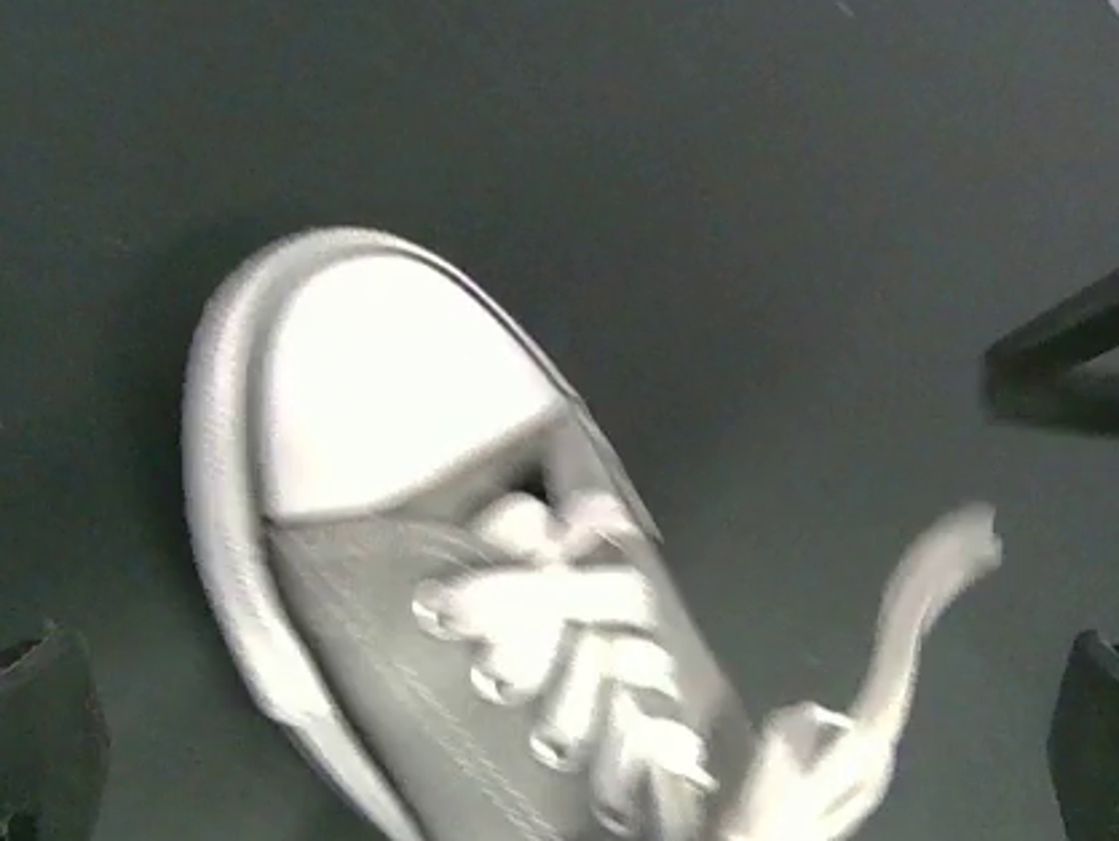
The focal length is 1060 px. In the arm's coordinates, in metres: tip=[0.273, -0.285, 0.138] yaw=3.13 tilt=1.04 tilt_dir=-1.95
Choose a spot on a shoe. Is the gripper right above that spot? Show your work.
Shoe: at (426, 545)
Going straight down, the gripper lands at: (208, 792)
Error right in the picture ≈ 0.021 m
Error up in the picture ≈ 0.039 m
Picture right, in the arm's axes = (cos(yaw), sin(yaw)) = (cos(3.13), sin(3.13)) = (-1.000, 0.012)
Picture up, in the arm's axes = (-sin(yaw), cos(yaw)) = (-0.012, -1.000)
Move = error right × picture right + error up × picture up = 0.021 × (-1.000, 0.012) + 0.039 × (-0.012, -1.000) = (-0.021, -0.039) m
Target = tip + move = (0.273, -0.285) + (-0.021, -0.039) = (0.252, -0.324) m
Distance to move = √((-0.021)² + (-0.039)²) = 0.044 m
Lined up (within 0.02 m)? 0.044 ≥ 0.02, so no
